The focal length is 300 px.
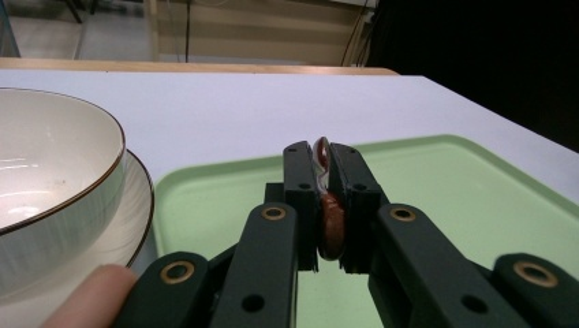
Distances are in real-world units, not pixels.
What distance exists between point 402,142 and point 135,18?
3404mm

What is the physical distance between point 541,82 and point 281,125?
90.9 centimetres

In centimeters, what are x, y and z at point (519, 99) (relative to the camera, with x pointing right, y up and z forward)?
(70.8, 20.1, 90.5)

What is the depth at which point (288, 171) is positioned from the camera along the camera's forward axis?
0.093 meters

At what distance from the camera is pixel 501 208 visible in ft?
0.941

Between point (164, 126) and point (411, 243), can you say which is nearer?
point (411, 243)

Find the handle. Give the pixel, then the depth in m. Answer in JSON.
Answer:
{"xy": [329, 222], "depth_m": 0.083}

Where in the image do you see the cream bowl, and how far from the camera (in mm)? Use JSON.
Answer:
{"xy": [47, 178], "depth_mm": 170}

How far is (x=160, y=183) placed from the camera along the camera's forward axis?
8.31 inches

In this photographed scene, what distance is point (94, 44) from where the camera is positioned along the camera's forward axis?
2201mm

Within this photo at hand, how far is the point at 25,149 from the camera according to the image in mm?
168

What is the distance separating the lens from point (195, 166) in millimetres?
232

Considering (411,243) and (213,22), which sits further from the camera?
(213,22)

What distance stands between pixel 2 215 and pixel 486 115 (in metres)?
0.621

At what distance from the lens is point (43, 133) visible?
16.9 cm

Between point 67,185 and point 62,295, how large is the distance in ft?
0.195

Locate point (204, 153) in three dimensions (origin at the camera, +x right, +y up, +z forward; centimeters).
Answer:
(-8.0, 1.0, 27.8)

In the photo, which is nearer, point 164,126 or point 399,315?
point 399,315

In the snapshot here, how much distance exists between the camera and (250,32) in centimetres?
154.2
